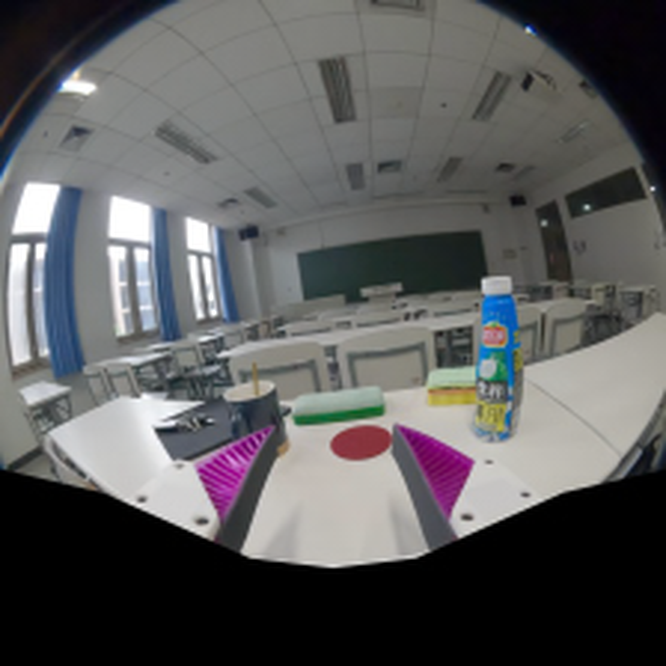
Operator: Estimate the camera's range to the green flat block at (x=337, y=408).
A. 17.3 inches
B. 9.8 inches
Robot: A
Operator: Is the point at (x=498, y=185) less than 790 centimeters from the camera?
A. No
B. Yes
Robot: B
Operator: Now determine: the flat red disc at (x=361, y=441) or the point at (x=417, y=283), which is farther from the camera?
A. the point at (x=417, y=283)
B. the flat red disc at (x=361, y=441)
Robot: A
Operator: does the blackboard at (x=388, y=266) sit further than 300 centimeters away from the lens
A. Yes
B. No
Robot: A
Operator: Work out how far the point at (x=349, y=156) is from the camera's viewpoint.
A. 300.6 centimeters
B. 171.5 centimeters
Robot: A
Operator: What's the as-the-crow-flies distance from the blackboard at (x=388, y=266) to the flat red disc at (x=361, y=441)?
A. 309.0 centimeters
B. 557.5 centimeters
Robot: B
